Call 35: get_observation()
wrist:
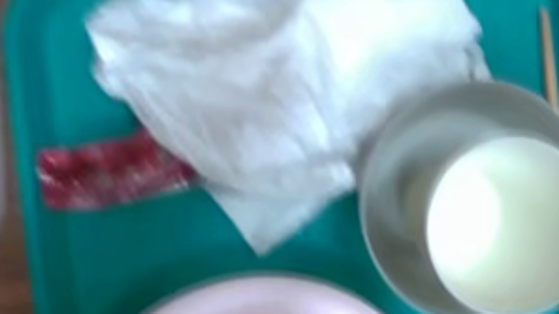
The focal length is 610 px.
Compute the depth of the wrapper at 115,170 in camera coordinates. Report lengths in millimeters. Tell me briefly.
The depth is 315 mm.
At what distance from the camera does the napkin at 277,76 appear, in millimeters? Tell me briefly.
Roughly 318 mm from the viewpoint.
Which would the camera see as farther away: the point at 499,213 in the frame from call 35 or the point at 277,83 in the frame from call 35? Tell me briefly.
Probably the point at 277,83 in the frame from call 35.
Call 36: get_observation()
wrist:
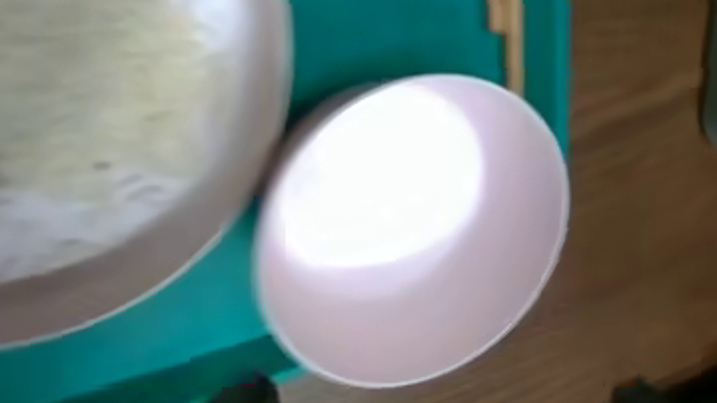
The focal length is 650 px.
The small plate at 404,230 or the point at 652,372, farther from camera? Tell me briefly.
The point at 652,372 is the farther one.
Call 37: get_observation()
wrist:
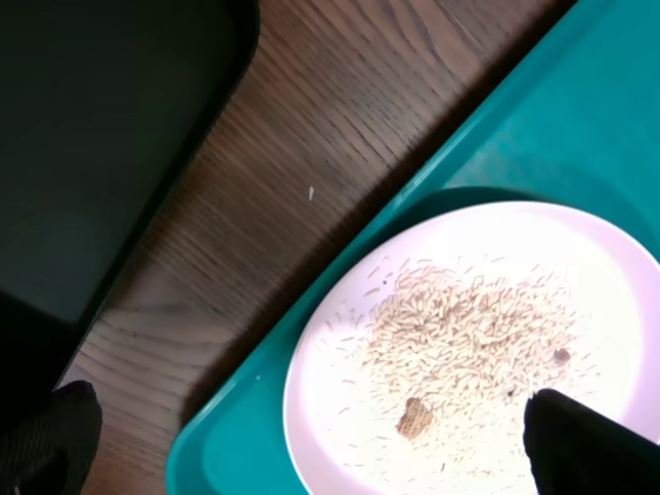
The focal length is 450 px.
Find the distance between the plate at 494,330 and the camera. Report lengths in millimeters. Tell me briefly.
Roughly 208 mm.
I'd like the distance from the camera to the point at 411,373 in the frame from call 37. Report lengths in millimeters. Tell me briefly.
Estimated at 211 mm.
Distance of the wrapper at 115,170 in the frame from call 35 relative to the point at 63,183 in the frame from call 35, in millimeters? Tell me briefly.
Close to 26 mm.
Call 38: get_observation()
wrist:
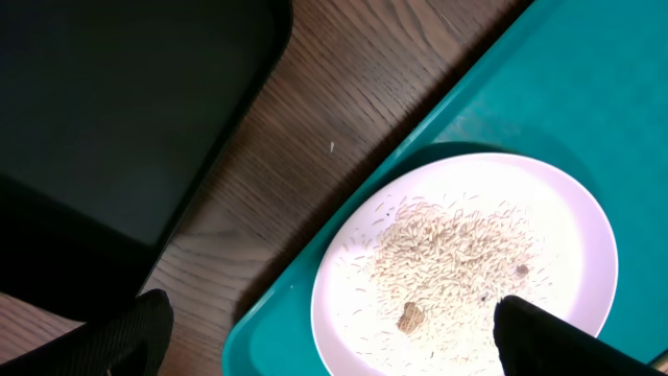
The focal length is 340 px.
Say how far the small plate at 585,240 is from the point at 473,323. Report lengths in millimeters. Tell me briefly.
84 mm
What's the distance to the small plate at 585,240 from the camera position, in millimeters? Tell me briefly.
About 203 mm from the camera.
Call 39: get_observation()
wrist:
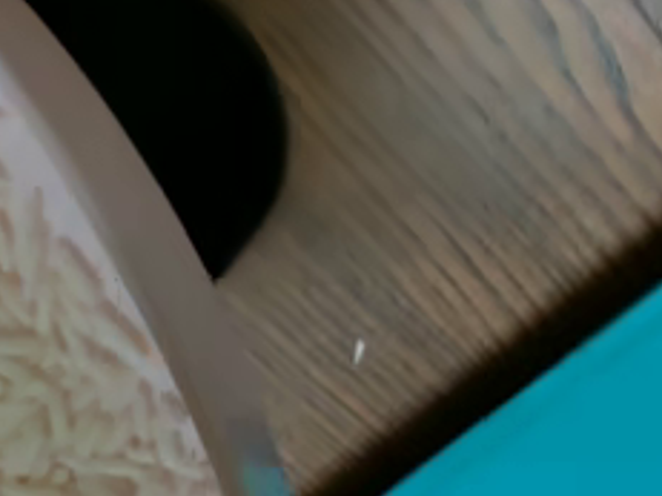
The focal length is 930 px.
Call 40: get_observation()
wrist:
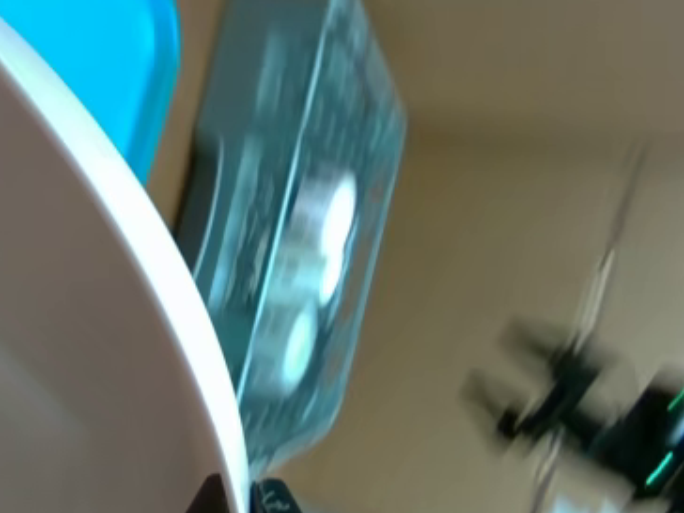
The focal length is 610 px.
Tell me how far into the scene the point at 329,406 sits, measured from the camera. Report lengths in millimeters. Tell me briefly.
That's 998 mm.
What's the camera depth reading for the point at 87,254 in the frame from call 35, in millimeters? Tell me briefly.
328 mm or so.
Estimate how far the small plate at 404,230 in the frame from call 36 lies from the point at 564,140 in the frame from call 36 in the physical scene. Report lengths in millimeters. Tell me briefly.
It's about 80 mm.
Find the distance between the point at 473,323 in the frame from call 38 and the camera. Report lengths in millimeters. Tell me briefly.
I'd estimate 218 mm.
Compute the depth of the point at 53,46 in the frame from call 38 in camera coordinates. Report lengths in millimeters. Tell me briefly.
About 164 mm.
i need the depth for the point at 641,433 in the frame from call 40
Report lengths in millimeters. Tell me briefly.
The point at 641,433 in the frame from call 40 sits about 660 mm away.
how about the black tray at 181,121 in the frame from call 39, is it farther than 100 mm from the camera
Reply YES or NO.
YES
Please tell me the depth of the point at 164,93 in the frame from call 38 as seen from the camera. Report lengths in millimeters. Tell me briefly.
The depth is 174 mm.
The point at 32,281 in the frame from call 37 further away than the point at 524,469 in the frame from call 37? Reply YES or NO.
NO
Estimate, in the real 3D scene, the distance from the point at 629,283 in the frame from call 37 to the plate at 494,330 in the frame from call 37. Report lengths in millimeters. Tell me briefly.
About 64 mm apart.
